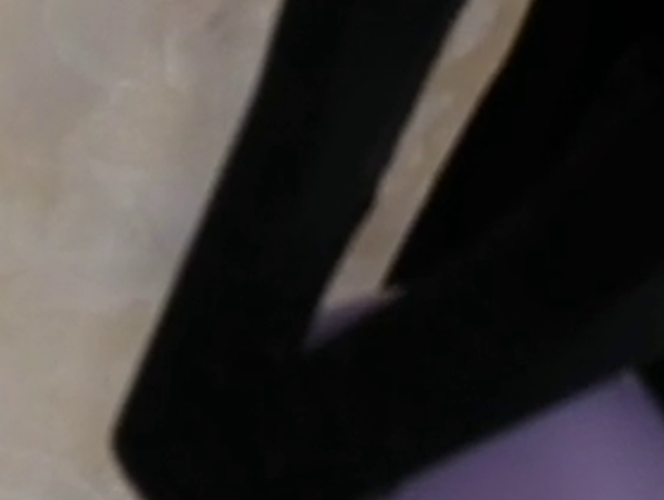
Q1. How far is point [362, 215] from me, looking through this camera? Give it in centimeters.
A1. 10.2 centimeters from the camera.

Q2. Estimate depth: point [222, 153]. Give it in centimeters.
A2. 25.5 centimeters or so.

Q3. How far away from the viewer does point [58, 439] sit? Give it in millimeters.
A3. 257 millimeters or so.

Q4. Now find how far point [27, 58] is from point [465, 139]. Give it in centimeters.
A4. approx 13.6 centimeters

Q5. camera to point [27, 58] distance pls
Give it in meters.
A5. I'd estimate 0.232 meters.

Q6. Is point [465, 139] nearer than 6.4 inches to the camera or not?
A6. Yes.

